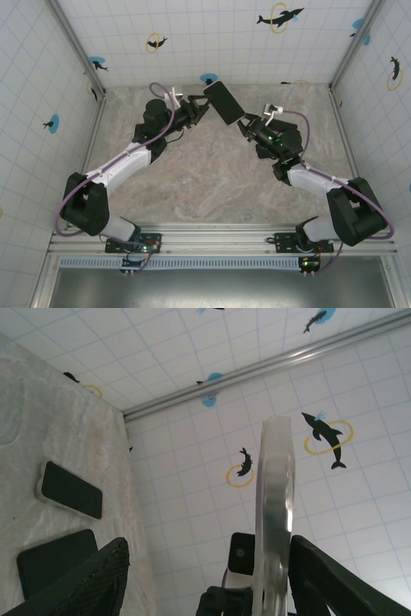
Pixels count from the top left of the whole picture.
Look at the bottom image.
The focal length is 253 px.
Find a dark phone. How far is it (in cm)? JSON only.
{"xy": [54, 562], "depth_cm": 38.2}
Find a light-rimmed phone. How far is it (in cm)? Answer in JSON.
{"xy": [70, 490], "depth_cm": 45.0}
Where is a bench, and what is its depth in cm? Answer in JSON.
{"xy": [38, 404], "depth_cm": 45.3}
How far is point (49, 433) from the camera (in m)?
0.459
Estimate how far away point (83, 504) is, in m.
0.474
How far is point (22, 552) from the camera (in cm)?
34.3
